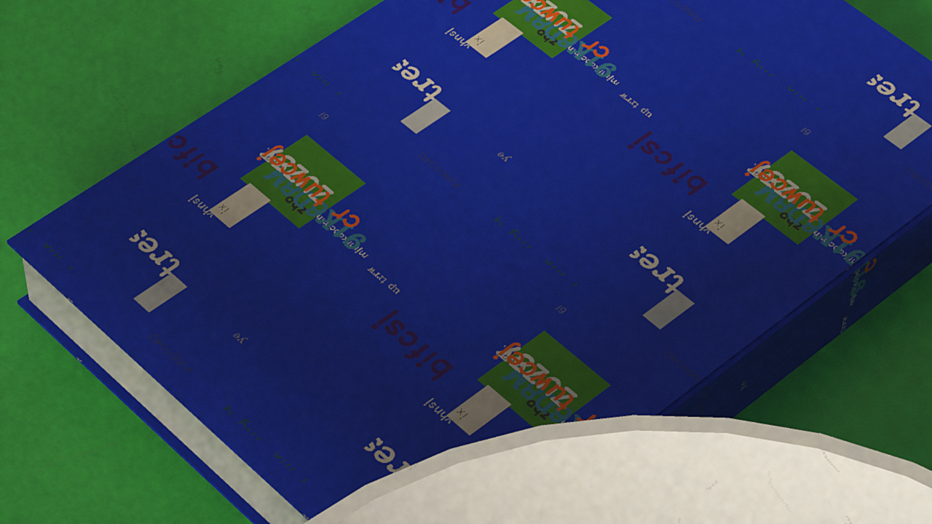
point (x=623, y=290) depth estimate: 56.6 centimeters
point (x=603, y=126) → point (x=787, y=255) length: 4.9 centimeters
point (x=787, y=255) depth (from camera): 57.3 centimeters
camera depth of point (x=603, y=126): 59.5 centimeters
point (x=923, y=248) z-depth: 59.0 centimeters
